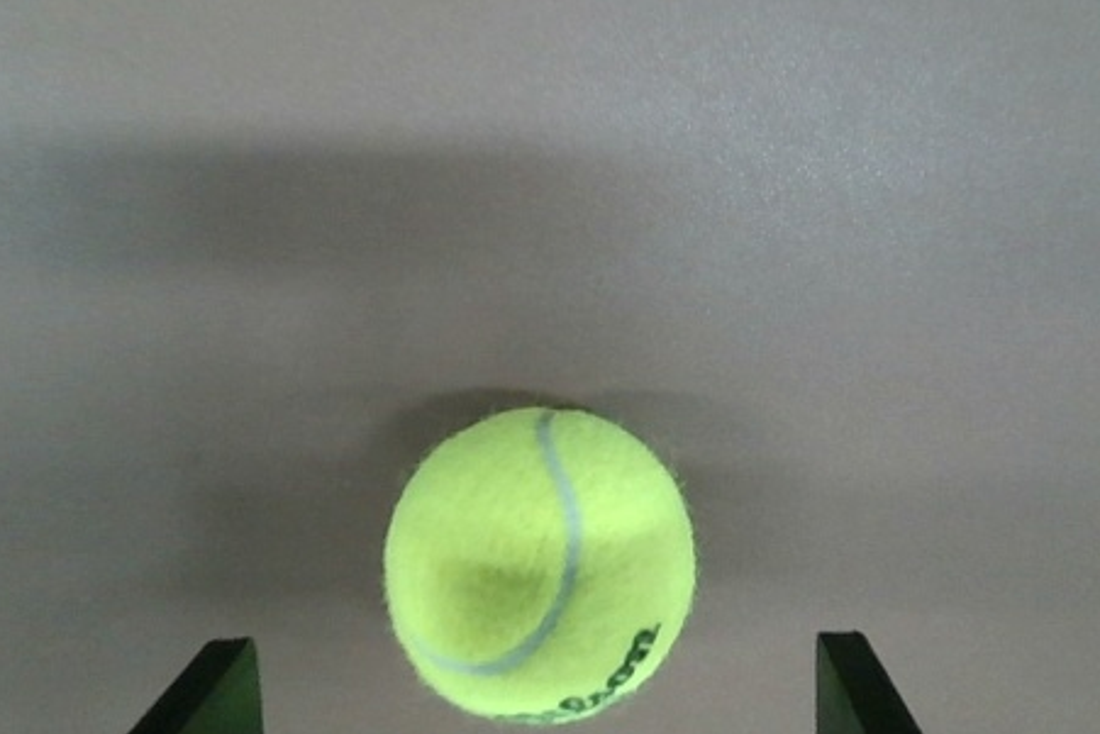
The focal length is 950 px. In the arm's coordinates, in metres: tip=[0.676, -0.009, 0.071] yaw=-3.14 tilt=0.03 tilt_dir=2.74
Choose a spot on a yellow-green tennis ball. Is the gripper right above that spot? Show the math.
Yellow-green tennis ball: at (537, 549)
Spot straight below the gripper: (541, 598)
Offset right in the picture ≈ -0.001 m
Offset up in the picture ≈ 0.008 m
Picture right, in the arm's axes = (cos(yaw), sin(yaw)) = (cos(-3.14), sin(-3.14)) = (-1.000, -0.002)
Picture up, in the arm's axes = (-sin(yaw), cos(yaw)) = (0.002, -1.000)
Move = offset right × picture right + offset up × picture up = -0.001 × (-1.000, -0.002) + 0.008 × (0.002, -1.000) = (0.001, -0.008) m
New position = tip + move = (0.676, -0.009) + (0.001, -0.008) = (0.677, -0.017) m
Length of the move = √(0.001² + (-0.008)²) = 0.008 m
Lined up (within 0.02 m)? 0.008 < 0.02, so yes
